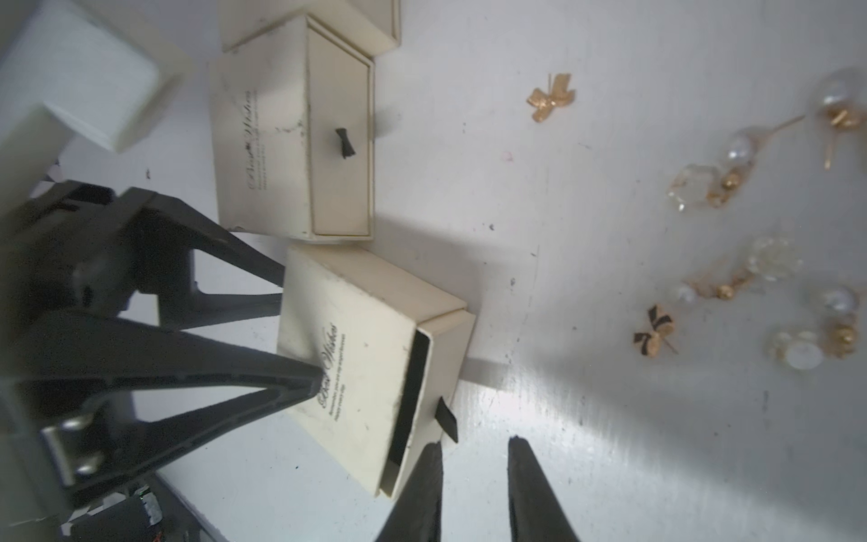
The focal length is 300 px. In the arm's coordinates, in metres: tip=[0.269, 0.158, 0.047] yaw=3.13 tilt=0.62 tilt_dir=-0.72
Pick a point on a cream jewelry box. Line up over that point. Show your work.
Cream jewelry box: at (365, 338)
Where the gripper would land: (499, 403)
Gap right in the image ≈ -0.043 m
Gap up in the image ≈ 0.026 m
Image right, in the arm's axes = (cos(yaw), sin(yaw)) = (cos(3.13), sin(3.13)) = (-1.000, 0.012)
Image up, in the arm's axes = (-sin(yaw), cos(yaw)) = (-0.012, -1.000)
Move = gap right * image right + gap up * image up = -0.043 * (-1.000, 0.012) + 0.026 * (-0.012, -1.000) = (0.043, -0.027) m
New position = tip + move = (0.269, 0.158) + (0.043, -0.027) = (0.312, 0.131) m
Length of the move = sqrt(0.043^2 + (-0.027)^2) = 0.051 m
Already lined up (within 0.02 m)? 0.051 >= 0.02, so no
